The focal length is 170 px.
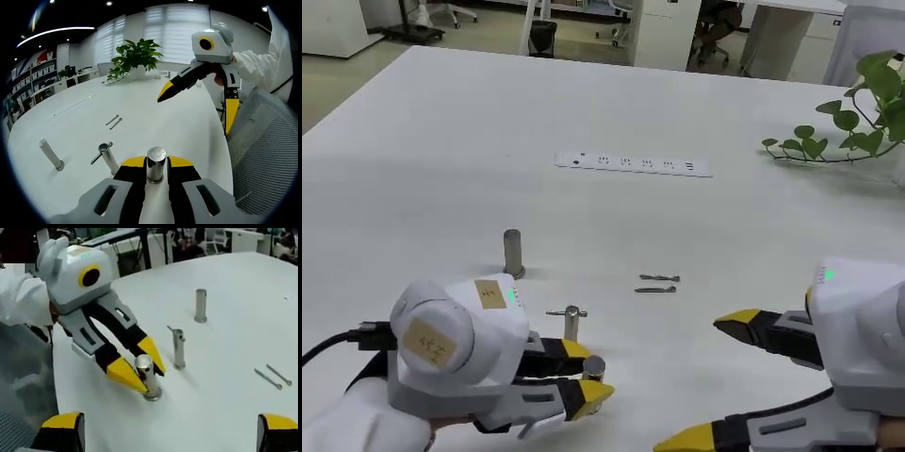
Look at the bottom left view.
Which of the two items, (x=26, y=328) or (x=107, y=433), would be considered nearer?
(x=107, y=433)

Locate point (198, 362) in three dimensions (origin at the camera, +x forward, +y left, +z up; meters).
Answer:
(0.246, -0.074, -0.034)

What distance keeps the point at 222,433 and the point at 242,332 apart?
0.197 meters

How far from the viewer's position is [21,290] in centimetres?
19.1

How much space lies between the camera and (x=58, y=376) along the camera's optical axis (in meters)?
0.266

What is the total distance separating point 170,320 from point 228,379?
0.569 ft

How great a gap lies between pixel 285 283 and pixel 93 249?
0.630 m

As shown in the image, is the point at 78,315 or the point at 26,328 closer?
the point at 78,315

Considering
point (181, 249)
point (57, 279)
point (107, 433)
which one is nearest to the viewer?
point (57, 279)

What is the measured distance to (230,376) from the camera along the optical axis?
215 mm

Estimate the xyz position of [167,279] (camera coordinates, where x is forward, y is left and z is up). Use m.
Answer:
(0.531, -0.057, 0.197)

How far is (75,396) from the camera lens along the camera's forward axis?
0.231 meters

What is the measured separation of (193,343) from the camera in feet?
0.919

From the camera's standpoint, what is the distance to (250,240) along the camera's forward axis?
2.560 m

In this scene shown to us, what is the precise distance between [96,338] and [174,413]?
126 mm

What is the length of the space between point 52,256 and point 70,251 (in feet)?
0.069

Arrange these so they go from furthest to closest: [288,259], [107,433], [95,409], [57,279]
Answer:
[288,259]
[95,409]
[107,433]
[57,279]

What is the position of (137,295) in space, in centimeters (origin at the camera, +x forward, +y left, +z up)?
(46.7, 3.4, 12.6)

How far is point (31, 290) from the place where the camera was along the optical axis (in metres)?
0.193

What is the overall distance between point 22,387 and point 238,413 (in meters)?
0.326

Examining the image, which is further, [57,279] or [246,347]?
[246,347]

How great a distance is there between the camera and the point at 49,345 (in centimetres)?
34.0

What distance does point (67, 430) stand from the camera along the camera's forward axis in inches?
3.13
